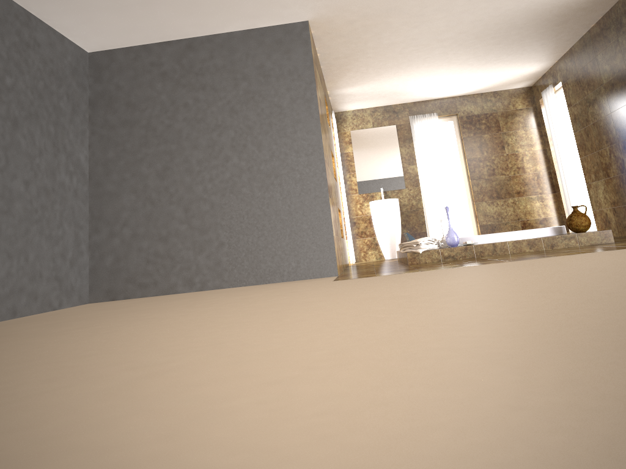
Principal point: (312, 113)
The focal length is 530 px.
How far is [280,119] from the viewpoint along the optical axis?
5.14m

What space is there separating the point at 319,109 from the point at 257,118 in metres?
0.62

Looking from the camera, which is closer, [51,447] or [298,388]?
[51,447]

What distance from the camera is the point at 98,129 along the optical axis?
5.31 metres

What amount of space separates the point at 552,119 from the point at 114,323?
715 cm

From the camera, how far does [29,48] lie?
14.7 ft

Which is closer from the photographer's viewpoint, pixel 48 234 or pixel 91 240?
pixel 48 234

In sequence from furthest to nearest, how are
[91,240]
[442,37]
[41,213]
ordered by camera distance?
[442,37]
[91,240]
[41,213]

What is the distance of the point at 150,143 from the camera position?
5.22 m

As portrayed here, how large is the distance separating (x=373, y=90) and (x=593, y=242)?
3.76 meters

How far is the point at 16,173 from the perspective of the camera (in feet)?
13.5

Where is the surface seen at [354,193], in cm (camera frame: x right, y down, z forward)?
(68, 133, 868)

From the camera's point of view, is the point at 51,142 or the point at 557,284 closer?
the point at 557,284

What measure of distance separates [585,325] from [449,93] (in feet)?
25.3

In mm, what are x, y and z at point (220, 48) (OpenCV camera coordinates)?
(-944, -659, 5386)

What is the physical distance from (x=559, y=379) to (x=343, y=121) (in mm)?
8198

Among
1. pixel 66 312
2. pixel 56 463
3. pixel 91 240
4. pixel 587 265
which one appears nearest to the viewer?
pixel 56 463

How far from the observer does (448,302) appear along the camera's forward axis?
6.24 feet

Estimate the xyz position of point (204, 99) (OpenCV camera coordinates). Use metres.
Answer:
(-1.08, -0.13, 5.27)

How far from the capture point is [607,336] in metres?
1.06

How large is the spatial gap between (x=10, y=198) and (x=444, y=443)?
13.8 ft

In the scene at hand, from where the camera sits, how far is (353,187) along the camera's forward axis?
870 cm

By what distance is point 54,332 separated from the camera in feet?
8.09
